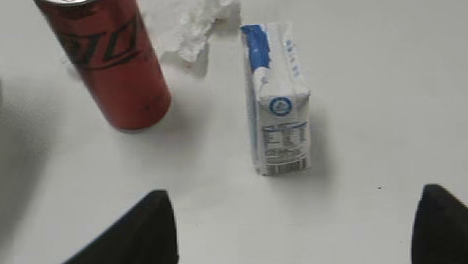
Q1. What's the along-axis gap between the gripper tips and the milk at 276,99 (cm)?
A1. 17.6 cm

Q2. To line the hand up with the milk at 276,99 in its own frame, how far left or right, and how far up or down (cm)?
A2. left by 1.0 cm, down by 3.4 cm

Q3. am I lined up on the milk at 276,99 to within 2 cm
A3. no

